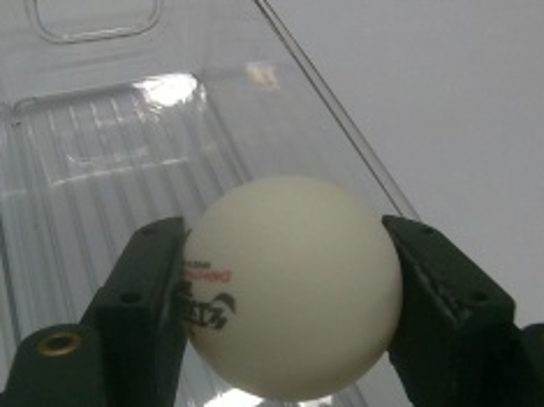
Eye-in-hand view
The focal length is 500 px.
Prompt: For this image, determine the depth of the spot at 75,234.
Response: around 7.6 inches

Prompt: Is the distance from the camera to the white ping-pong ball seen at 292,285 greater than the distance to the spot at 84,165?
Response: nope

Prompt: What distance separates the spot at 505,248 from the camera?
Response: around 8.9 inches

